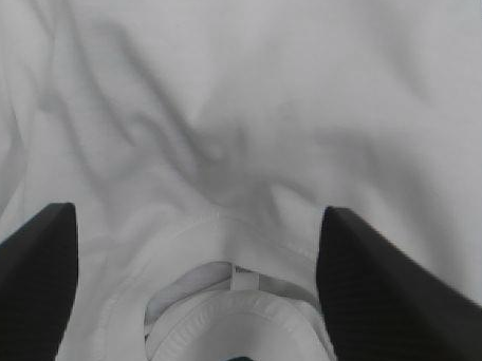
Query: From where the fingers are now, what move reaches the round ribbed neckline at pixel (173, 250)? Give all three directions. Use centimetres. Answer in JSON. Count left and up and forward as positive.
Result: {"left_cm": 1.0, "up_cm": -6.8, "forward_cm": 8.9}
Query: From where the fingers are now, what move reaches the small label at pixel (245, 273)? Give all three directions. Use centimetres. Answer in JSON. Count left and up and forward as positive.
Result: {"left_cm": -2.2, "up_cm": -7.7, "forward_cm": 8.5}
